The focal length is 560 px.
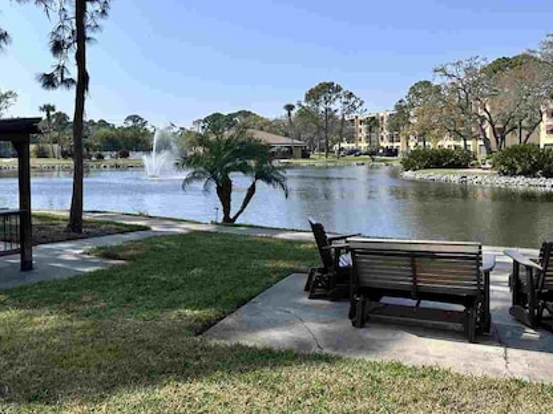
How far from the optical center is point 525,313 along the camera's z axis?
4644 millimetres

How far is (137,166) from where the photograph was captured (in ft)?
201

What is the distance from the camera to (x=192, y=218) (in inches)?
649

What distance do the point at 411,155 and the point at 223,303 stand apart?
4692 cm

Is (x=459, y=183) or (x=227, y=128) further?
(x=459, y=183)

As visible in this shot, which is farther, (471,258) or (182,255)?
(182,255)

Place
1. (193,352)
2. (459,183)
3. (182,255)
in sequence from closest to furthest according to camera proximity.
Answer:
(193,352), (182,255), (459,183)

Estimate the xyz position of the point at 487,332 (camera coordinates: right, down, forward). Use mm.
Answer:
(1612, 957, 4445)

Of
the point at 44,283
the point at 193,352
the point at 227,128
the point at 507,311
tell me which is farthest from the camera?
the point at 227,128

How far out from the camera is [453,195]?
26378 mm

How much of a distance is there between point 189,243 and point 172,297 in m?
3.45

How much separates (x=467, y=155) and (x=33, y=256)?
48232mm

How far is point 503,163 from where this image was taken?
3806 cm

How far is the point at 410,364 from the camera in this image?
12.5 feet

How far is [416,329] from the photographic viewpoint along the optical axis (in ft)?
14.9

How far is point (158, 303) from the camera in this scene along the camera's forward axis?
17.1 ft

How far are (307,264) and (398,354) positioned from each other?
10.5 feet

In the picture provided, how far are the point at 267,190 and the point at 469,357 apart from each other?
2241 centimetres

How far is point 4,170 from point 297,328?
5514 cm

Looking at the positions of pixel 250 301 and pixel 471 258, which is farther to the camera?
pixel 250 301

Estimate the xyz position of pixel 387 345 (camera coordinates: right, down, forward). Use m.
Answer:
(0.80, 1.00, 4.18)

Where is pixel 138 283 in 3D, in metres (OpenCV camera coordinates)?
(-1.48, 0.82, 6.00)

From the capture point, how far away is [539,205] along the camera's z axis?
22.1 meters
